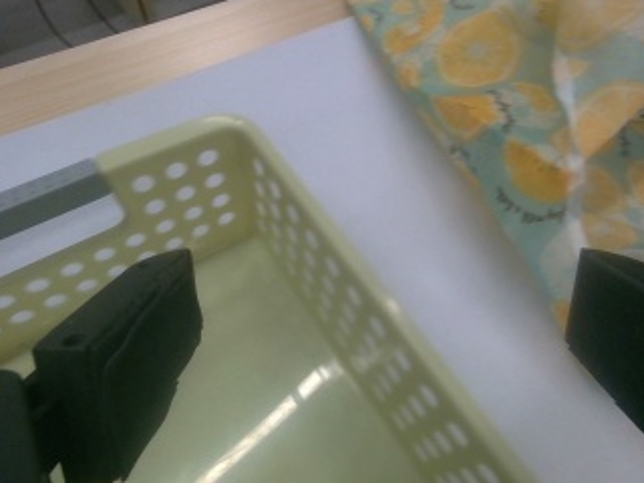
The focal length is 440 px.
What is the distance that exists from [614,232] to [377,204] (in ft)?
0.496

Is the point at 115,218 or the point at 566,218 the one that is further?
the point at 115,218

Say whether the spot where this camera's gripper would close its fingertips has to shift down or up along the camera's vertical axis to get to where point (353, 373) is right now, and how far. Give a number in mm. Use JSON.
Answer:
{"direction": "down", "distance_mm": 58}

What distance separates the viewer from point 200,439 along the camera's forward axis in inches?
8.18

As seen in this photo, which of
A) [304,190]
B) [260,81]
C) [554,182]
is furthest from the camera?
[260,81]

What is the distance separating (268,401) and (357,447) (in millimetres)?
48

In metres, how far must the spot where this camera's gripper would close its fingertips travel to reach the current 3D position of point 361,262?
0.051

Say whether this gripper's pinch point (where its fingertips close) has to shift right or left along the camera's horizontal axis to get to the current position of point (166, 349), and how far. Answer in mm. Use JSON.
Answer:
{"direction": "left", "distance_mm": 41}

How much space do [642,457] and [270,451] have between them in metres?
0.182

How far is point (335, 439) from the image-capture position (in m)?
0.207

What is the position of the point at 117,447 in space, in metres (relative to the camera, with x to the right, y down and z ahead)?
(-0.029, 0.030, 0.064)

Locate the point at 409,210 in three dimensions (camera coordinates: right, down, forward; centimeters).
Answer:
(5.6, -2.0, 27.6)

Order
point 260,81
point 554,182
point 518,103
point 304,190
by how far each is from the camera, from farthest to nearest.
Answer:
point 260,81 > point 518,103 > point 554,182 > point 304,190

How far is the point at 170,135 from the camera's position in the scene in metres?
0.194

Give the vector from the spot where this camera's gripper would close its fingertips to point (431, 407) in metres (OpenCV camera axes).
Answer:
(0.026, 0.053, 0.043)

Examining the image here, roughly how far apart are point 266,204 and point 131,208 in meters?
0.061

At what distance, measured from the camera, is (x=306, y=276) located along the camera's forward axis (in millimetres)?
212

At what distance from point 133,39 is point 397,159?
26.1 centimetres

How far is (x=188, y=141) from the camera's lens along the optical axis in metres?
0.194

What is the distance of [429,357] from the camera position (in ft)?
0.481

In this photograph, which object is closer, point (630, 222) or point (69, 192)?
point (69, 192)

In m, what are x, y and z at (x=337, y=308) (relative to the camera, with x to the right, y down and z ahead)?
(0.007, 0.030, 0.196)

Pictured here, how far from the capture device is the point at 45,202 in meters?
0.179

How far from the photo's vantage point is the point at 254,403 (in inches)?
8.50

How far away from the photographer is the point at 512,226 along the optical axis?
223 millimetres

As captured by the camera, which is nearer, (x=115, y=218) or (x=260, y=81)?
(x=115, y=218)

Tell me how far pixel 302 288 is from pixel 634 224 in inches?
8.63
